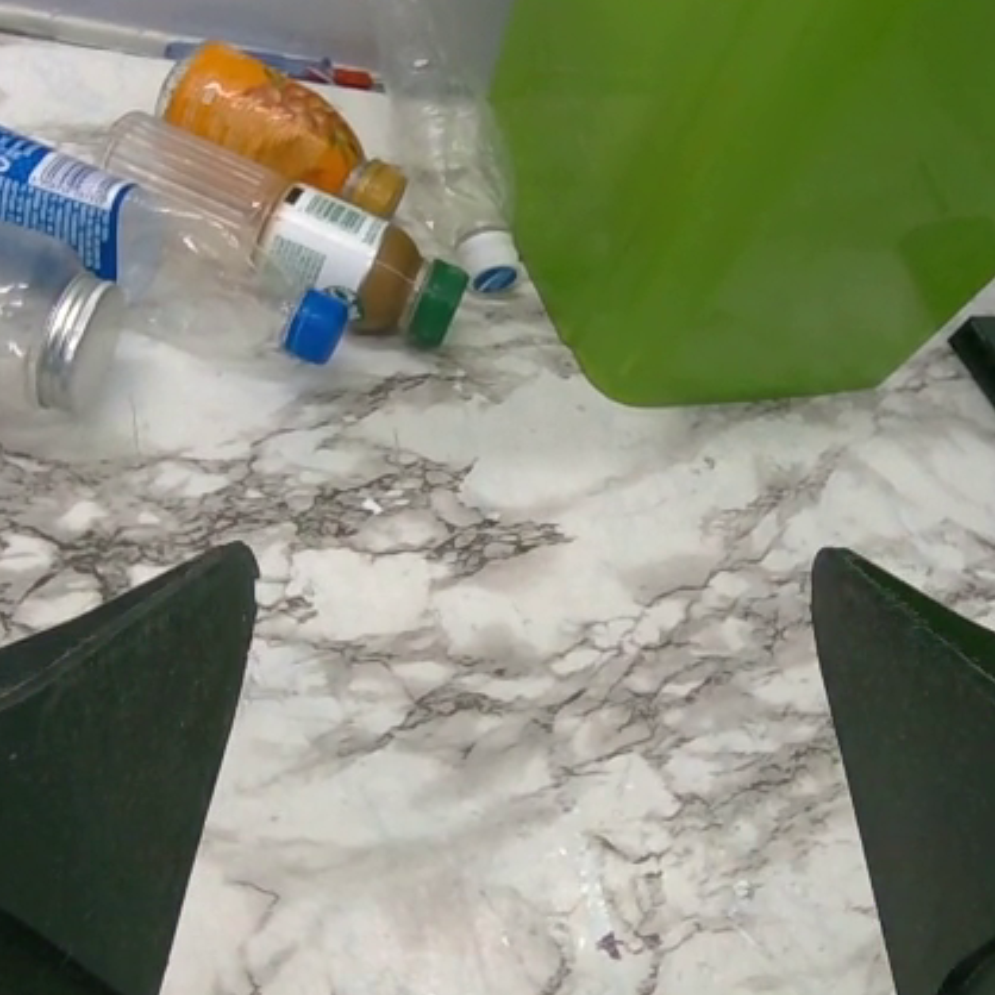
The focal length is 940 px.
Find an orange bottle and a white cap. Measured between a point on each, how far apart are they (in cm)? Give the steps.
Orange bottle: pixel (220, 94), depth ≈ 43.9 cm
White cap: pixel (489, 255), depth ≈ 48.9 cm
Difference in the image plane ≈ 14.0 cm
Depth difference = 48.9 − 43.9 = 5.0 cm
Straight-line distance = √(difference in the image plane² + depth difference²) = √(14.0² + 5.0²) = 14.9 cm
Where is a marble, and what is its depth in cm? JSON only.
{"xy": [532, 772], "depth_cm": 35.9}
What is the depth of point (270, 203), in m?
0.418
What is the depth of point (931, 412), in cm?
60.0
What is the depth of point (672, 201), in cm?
40.8
